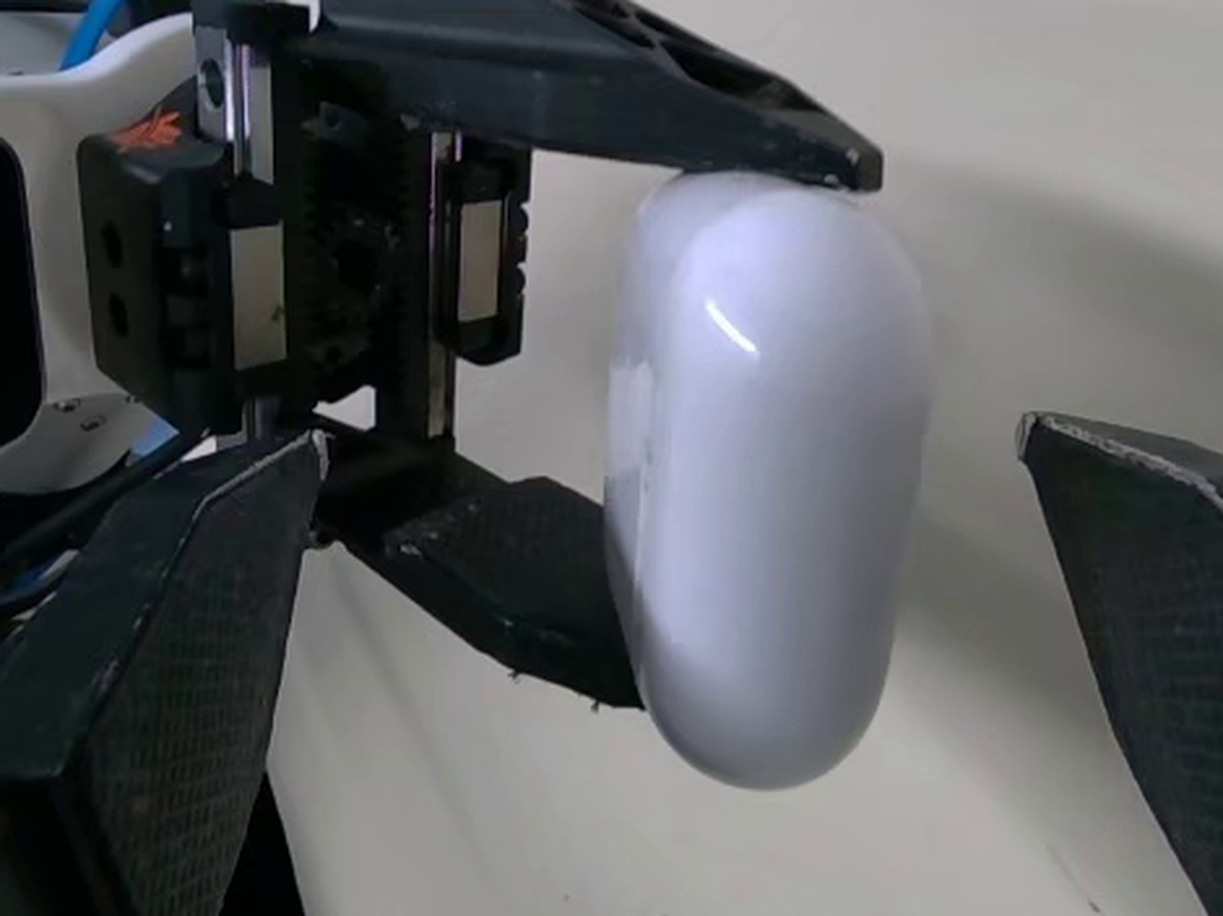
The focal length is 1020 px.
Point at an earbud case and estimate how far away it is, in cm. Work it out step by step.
Position in the image: (771, 482)
Edges: (730, 784), (790, 183)
Apparent span = √((790 - 730)² + (784 - 183)²) = 604 px
Real span ≈ 5.1 cm
Distance = focal length × real span / apparent span = 1020 × 5.1 / 604 = 8.6 cm
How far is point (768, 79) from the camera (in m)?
0.10
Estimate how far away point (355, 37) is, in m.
0.12
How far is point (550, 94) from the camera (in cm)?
10.1
